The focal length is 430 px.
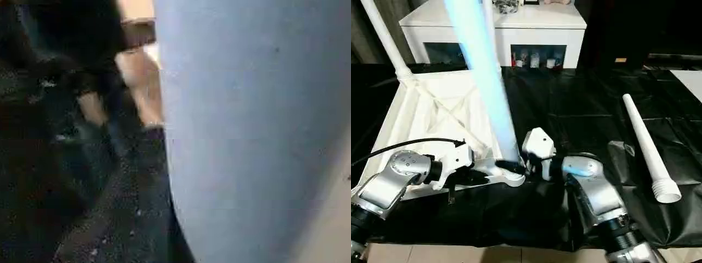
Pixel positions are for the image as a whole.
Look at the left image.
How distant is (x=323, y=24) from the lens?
0.145ft

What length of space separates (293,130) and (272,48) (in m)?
0.01

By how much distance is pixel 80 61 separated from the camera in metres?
0.19

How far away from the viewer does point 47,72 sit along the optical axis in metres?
0.19

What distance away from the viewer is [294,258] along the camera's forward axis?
0.211 feet

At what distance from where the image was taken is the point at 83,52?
190mm

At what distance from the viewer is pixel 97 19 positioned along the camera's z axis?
19.3cm

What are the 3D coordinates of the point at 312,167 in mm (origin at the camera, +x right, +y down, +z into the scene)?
(18, 5, 55)

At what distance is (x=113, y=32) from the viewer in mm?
196

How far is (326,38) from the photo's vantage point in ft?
0.15

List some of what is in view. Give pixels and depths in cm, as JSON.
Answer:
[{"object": "tube", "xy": [300, 92], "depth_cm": 4.9}]

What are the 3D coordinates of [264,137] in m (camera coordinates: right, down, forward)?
(0.011, 0.001, 0.053)

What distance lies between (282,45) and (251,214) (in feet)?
0.09
